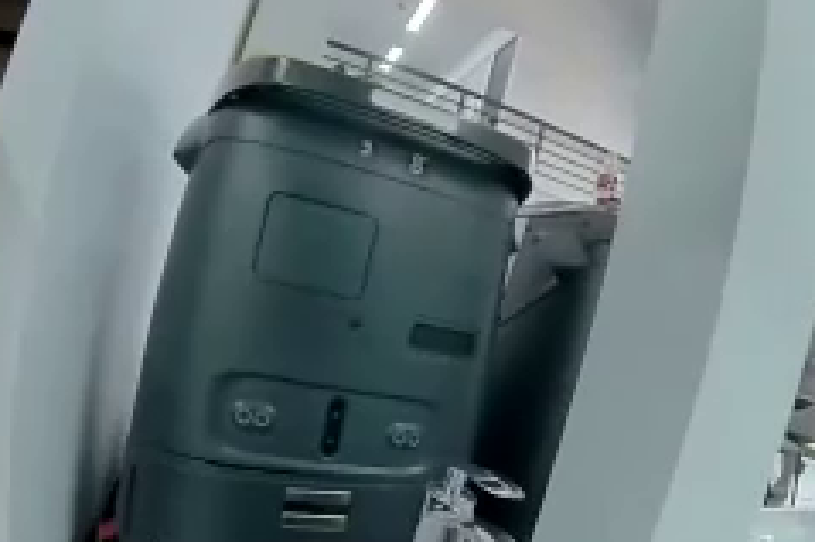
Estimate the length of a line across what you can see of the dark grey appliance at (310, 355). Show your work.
True span ~ 50.6 cm
Edge pixels: (150, 329), (477, 382)
Span in the image = sqrt((477 - 150)**2 + (382 - 329)**2) = 331 px
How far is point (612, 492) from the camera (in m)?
0.669
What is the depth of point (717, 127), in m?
0.601
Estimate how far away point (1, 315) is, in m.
0.497
